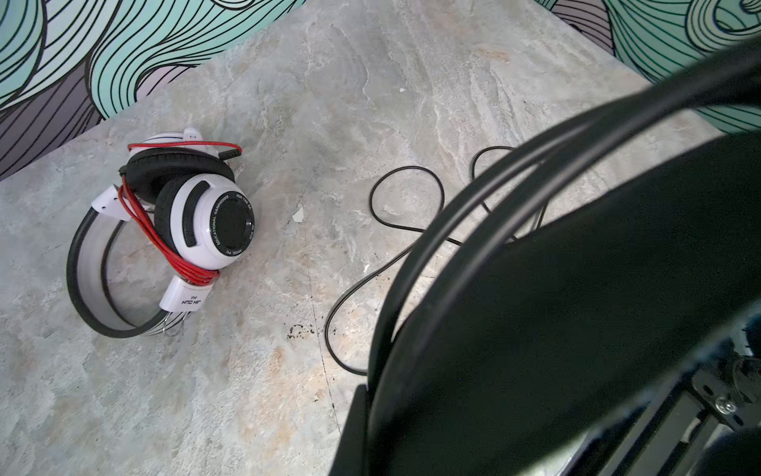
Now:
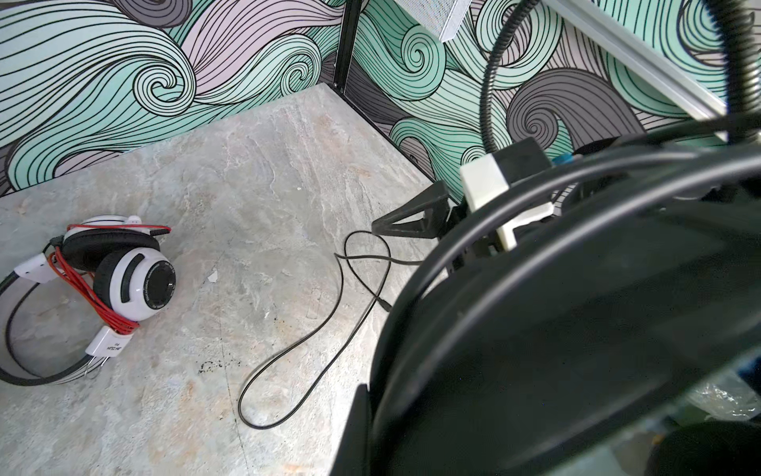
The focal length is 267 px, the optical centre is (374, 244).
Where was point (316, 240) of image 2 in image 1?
[429, 163]
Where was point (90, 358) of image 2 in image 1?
[166, 313]
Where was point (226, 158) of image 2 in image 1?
[307, 58]
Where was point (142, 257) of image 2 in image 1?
[206, 186]
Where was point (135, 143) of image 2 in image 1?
[208, 53]
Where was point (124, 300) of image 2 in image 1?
[189, 243]
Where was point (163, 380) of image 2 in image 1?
[249, 343]
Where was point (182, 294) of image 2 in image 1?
[264, 237]
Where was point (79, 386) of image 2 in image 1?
[168, 339]
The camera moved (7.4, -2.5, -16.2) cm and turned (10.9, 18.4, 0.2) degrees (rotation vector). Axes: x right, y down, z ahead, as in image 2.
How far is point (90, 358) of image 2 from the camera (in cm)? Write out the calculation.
In image 1: (166, 313)
Lens distortion: small
Without the rotation = (166, 313) rotated by (-10.9, -18.4, -0.2) degrees = (-63, 419)
Parallax in x = -63 - 90 = -153 px
Pixels from centre = -63 - 374 = -437 px
Depth = (focal length * move right - pixels from centre * move ahead) / parallax = (267 * 7.4 - (-437) * (-16.2)) / (-153) = (1975.8 - 7079.4) / (-153) = -5103.6 / (-153) = 33.4 cm
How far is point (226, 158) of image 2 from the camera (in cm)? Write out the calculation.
In image 1: (307, 58)
Lens distortion: small, but non-square pixels can throw off triangulation
Estimated depth: about 58.8 cm
